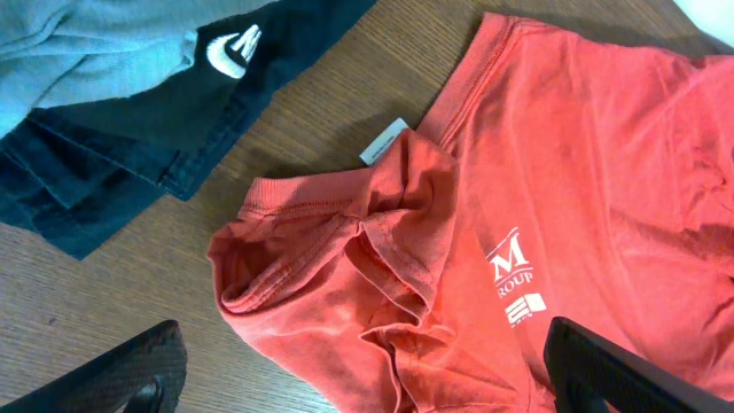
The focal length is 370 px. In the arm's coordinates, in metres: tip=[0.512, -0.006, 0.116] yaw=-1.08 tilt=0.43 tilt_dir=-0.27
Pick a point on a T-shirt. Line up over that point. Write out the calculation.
T-shirt: at (536, 211)
Spot straight below the gripper: (307, 246)
Error right in the image ≈ 0.159 m
Error up in the image ≈ 0.008 m
Image right, in the arm's axes = (cos(yaw), sin(yaw)) = (cos(-1.08), sin(-1.08)) = (0.471, -0.882)
Image up, in the arm's axes = (-sin(yaw), cos(yaw)) = (0.882, 0.471)
Move = error right × image right + error up × image up = 0.159 × (0.471, -0.882) + 0.008 × (0.882, 0.471) = (0.082, -0.136) m
Target = tip + move = (0.512, -0.006) + (0.082, -0.136) = (0.594, -0.142) m
Distance to move = √(0.082² + (-0.136)²) = 0.159 m
Lined up before moving (within 0.02 m)? 0.159 ≥ 0.02, so no
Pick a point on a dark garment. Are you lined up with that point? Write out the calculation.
Dark garment: at (85, 176)
Spot straight below the gripper: (307, 246)
Error right in the image ≈ -0.093 m
Error up in the image ≈ 0.036 m
Image right, in the arm's axes = (cos(yaw), sin(yaw)) = (cos(-1.08), sin(-1.08)) = (0.471, -0.882)
Image up, in the arm's axes = (-sin(yaw), cos(yaw)) = (0.882, 0.471)
Move = error right × image right + error up × image up = -0.093 × (0.471, -0.882) + 0.036 × (0.882, 0.471) = (-0.012, 0.099) m
Target = tip + move = (0.512, -0.006) + (-0.012, 0.099) = (0.500, 0.093) m
Distance to move = √((-0.012)² + 0.099²) = 0.100 m
Lined up (within 0.02 m)? 0.100 ≥ 0.02, so no
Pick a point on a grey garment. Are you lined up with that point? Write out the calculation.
Grey garment: at (90, 51)
Spot straight below the gripper: (307, 246)
Error right in the image ≈ -0.073 m
Error up in the image ≈ 0.078 m
Image right, in the arm's axes = (cos(yaw), sin(yaw)) = (cos(-1.08), sin(-1.08)) = (0.471, -0.882)
Image up, in the arm's axes = (-sin(yaw), cos(yaw)) = (0.882, 0.471)
Move = error right × image right + error up × image up = -0.073 × (0.471, -0.882) + 0.078 × (0.882, 0.471) = (0.034, 0.101) m
Target = tip + move = (0.512, -0.006) + (0.034, 0.101) = (0.546, 0.095) m
Distance to move = √(0.034² + 0.101²) = 0.107 m
Lined up (within 0.02 m)? 0.107 ≥ 0.02, so no
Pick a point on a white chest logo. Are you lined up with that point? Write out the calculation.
White chest logo: at (243, 46)
Spot straight below the gripper: (307, 246)
Error right in the image ≈ -0.027 m
Error up in the image ≈ 0.089 m
Image right, in the arm's axes = (cos(yaw), sin(yaw)) = (cos(-1.08), sin(-1.08)) = (0.471, -0.882)
Image up, in the arm's axes = (-sin(yaw), cos(yaw)) = (0.882, 0.471)
Move = error right × image right + error up × image up = -0.027 × (0.471, -0.882) + 0.089 × (0.882, 0.471) = (0.066, 0.066) m
Target = tip + move = (0.512, -0.006) + (0.066, 0.066) = (0.578, 0.060) m
Distance to move = √(0.066² + 0.066²) = 0.093 m
Lined up (within 0.02 m)? 0.093 ≥ 0.02, so no
